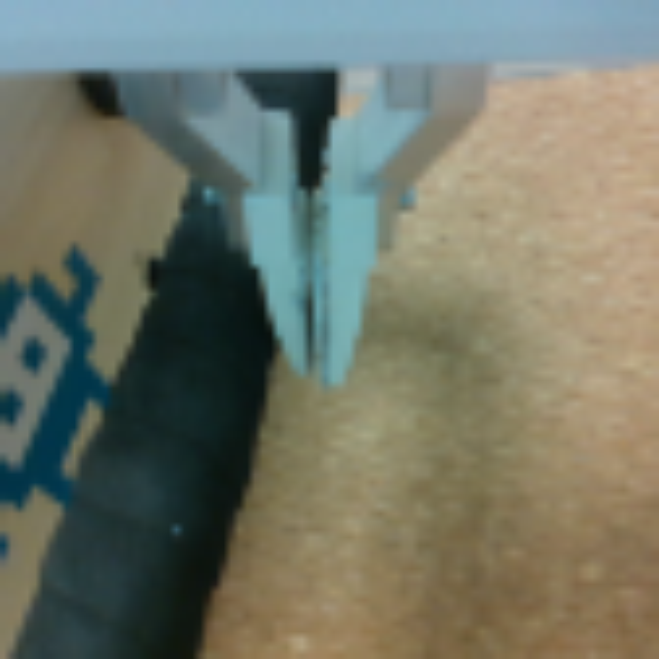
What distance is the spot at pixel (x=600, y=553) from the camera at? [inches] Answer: The distance between the lens and the spot at pixel (x=600, y=553) is 10.8 in.
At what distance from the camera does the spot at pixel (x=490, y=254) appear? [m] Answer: The spot at pixel (x=490, y=254) sits 0.359 m from the camera.
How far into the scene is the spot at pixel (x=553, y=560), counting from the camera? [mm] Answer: The spot at pixel (x=553, y=560) sits 278 mm from the camera.
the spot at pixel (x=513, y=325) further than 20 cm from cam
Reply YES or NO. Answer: YES
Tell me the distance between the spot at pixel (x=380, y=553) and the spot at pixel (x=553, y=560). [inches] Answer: The vector from the spot at pixel (x=380, y=553) to the spot at pixel (x=553, y=560) has a length of 2.3 in.
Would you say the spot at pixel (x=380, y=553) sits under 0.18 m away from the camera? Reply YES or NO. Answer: NO
